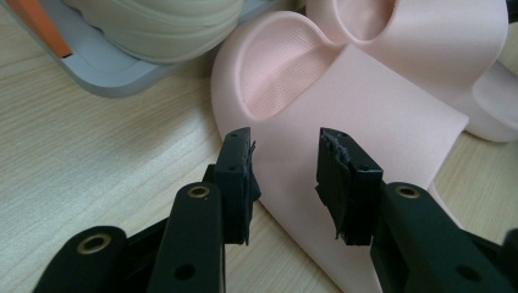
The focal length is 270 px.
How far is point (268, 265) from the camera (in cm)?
15.4
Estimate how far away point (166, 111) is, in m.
0.163
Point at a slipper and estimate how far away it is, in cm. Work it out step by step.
Pixel: (266, 65)
Endpoints: (271, 214), (371, 57)
Apparent span = sqrt((371 - 271)^2 + (214 - 57)^2) = 186 px
Actual span ≈ 10.4 cm
Depth = focal length * actual span / apparent span = 270 * 10.4 / 186 = 15.1 cm
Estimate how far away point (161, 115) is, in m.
0.161
